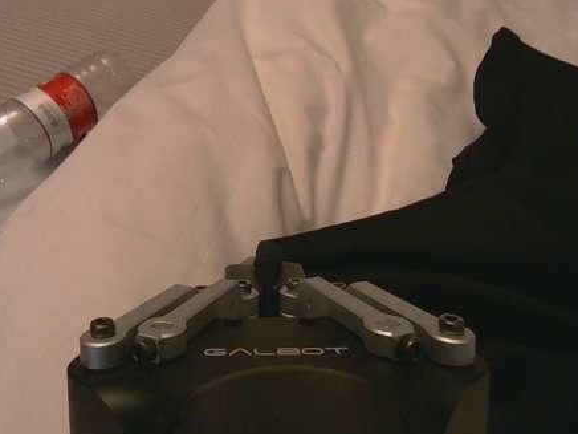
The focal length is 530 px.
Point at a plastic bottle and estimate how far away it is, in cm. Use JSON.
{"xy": [31, 129], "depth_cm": 46.5}
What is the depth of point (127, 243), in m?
0.216
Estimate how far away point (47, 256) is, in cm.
21.1
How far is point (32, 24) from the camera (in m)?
0.697
